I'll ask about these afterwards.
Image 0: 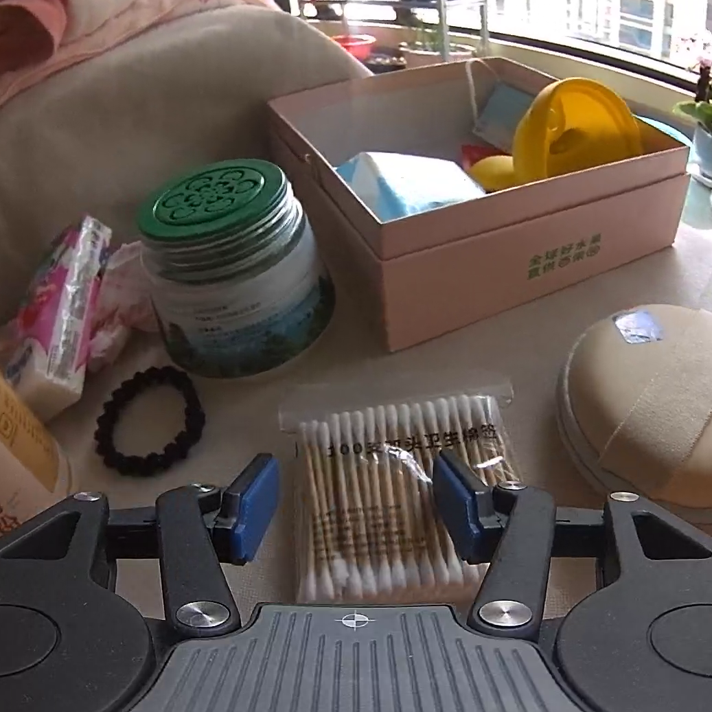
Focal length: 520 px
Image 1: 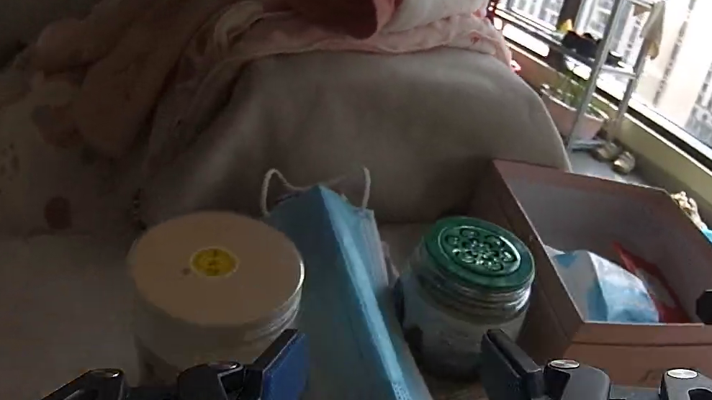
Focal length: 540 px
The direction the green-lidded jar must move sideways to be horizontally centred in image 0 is right.
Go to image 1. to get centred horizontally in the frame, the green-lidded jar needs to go left.
